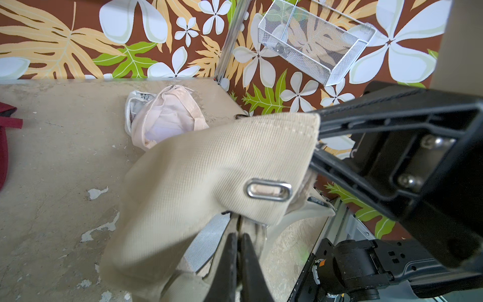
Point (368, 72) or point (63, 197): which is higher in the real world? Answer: point (368, 72)
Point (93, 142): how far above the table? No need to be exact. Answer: 0mm
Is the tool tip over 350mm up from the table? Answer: no
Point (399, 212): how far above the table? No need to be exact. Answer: 323mm
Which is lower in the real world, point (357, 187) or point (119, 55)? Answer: point (119, 55)
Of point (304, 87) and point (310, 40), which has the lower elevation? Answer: point (304, 87)
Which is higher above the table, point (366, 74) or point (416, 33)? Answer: point (416, 33)
